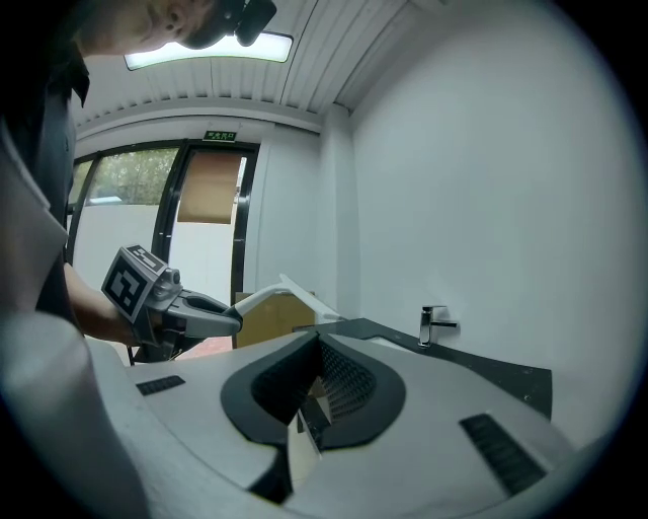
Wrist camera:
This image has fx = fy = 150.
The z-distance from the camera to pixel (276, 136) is 1.30 m.
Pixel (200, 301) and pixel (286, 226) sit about 1.07 m from each other.
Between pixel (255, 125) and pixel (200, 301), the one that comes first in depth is pixel (200, 301).
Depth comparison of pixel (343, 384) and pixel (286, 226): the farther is pixel (286, 226).
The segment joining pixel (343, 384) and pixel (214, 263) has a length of 1.53 m.
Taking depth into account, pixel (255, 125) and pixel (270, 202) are 0.95 m apart.
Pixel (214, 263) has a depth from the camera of 1.22 m.
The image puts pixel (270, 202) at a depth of 1.21 m.
